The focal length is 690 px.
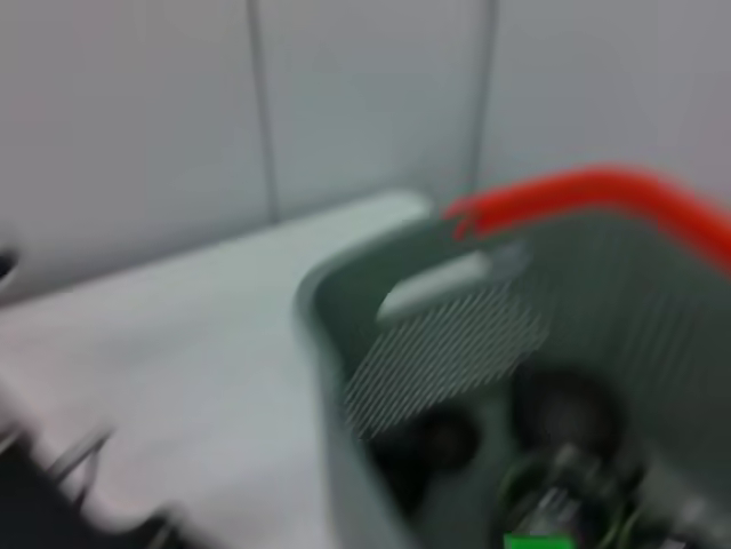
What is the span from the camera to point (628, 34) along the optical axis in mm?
533

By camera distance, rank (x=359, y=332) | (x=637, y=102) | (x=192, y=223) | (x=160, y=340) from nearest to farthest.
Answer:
1. (x=359, y=332)
2. (x=637, y=102)
3. (x=160, y=340)
4. (x=192, y=223)

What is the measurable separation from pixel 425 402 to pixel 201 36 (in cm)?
36.0

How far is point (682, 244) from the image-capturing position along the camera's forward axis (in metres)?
0.44

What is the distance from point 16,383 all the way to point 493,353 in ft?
1.27

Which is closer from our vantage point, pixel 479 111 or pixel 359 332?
pixel 359 332

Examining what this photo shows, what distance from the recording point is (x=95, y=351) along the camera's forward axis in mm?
599

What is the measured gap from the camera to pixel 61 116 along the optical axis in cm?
58.6

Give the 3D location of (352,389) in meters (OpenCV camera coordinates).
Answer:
(-0.013, 0.074, 0.462)

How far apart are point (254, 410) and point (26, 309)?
0.822 ft

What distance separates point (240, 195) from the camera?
2.332ft

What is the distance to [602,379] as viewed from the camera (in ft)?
1.65

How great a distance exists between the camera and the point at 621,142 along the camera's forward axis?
22.51 inches

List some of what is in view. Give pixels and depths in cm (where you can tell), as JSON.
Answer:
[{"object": "orange handle clip", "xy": [594, 195], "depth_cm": 45.6}, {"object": "green block", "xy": [537, 540]}]

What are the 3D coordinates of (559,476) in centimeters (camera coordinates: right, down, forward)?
(12.8, 13.5, 47.7)

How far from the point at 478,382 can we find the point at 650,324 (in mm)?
133

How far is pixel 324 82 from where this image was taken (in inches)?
26.44

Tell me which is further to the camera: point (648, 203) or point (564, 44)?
point (564, 44)
